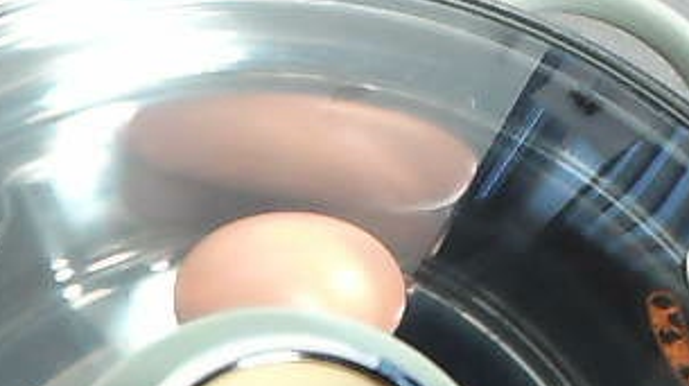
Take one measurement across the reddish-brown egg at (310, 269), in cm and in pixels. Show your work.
True size ≈ 5.0 cm
Endpoints: (180, 264), (404, 274)
Size in pixels = √((404 - 180)² + (274 - 264)²) = 224 px
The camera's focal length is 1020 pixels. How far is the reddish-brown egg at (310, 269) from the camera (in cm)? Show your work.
Distance from the camera = focal length × true size / size in pixels = 1020 × 5.0 / 224 = 22.8 cm
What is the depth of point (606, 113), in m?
0.217
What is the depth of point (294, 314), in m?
0.123
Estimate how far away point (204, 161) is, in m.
0.232
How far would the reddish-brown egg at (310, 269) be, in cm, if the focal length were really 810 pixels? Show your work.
Distance from the camera = focal length × true size / size in pixels = 810 × 5.0 / 224 = 18.1 cm
